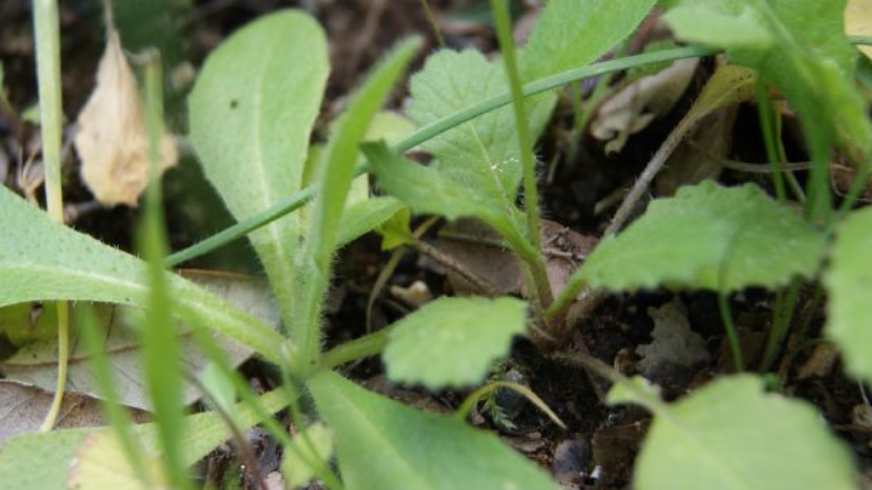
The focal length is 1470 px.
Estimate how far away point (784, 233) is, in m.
0.14
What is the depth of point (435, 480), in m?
0.14
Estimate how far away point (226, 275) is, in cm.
18.8
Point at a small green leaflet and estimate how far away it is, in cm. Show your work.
Pixel: (706, 243)
Endpoints: (581, 266), (821, 235)
Size in pixels = √((821 − 581)² + (266 − 235)²) = 242 px
Physical size ≈ 2.4 cm
Depth = focal length × physical size / size in pixels = 1470 × 2.4 / 242 = 14.6 cm
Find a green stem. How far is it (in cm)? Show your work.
Pixel: (423, 137)
Endpoints: (169, 256), (714, 50)
Size in pixels = √((714 − 169)² + (256 − 50)²) = 583 px
Physical size ≈ 6.3 cm
Depth = focal length × physical size / size in pixels = 1470 × 6.3 / 583 = 15.9 cm
